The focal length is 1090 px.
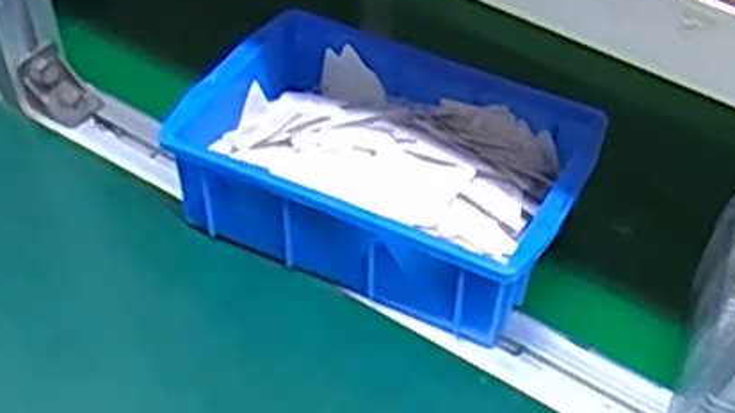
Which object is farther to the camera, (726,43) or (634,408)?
(634,408)

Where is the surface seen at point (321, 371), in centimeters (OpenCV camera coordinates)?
(-2.3, 8.2, 53.9)

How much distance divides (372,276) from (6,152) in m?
0.244

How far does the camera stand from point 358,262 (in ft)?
1.776

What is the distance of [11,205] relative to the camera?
61.1 centimetres

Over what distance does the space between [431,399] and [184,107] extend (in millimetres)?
198

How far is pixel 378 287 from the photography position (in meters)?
0.547

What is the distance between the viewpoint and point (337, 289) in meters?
0.570

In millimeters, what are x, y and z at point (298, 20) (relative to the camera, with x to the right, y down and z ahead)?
(-40, -107, 633)

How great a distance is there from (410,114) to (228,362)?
164 mm

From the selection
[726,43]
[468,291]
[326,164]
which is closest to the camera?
[726,43]

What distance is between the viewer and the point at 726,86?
0.399 metres

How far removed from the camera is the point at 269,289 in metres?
0.573

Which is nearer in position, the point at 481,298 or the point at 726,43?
the point at 726,43

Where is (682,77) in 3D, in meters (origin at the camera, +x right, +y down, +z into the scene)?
(0.121, -0.050, 0.413)

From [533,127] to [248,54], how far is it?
161mm

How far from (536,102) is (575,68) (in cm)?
12.0

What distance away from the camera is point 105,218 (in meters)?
0.599

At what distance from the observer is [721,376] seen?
47.3 centimetres

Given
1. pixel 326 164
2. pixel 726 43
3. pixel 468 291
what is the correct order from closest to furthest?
pixel 726 43 → pixel 468 291 → pixel 326 164

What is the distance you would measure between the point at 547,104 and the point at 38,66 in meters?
0.299

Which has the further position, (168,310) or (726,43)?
(168,310)

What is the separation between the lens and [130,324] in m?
0.553
